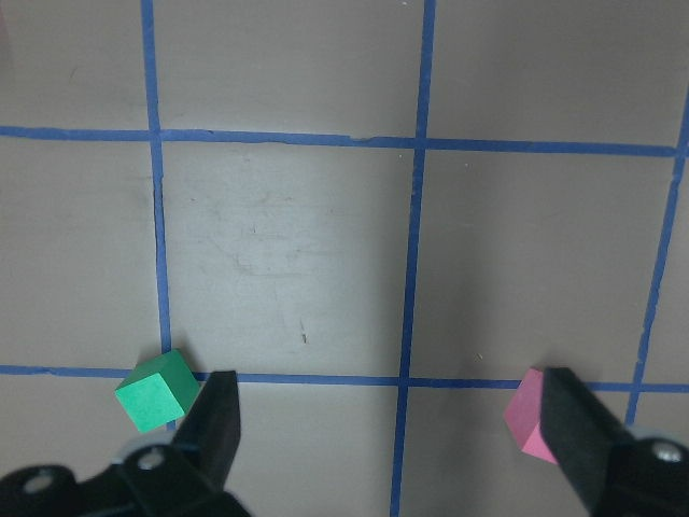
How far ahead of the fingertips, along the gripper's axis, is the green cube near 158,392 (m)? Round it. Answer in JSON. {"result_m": 0.27}
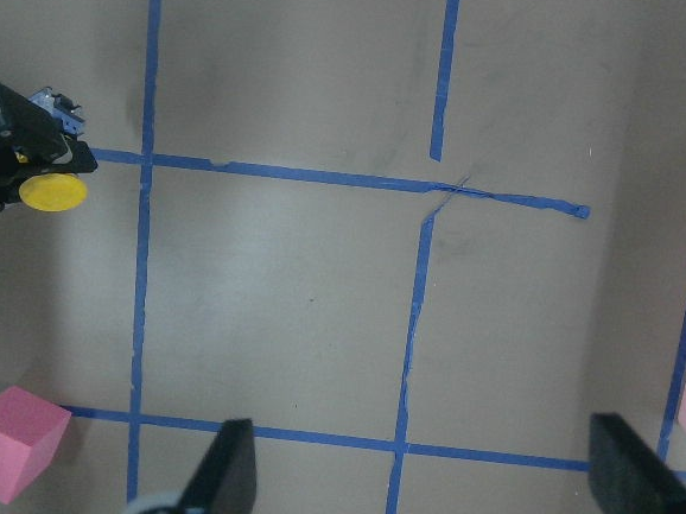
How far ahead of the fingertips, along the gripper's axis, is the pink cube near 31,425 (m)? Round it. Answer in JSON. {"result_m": 0.29}
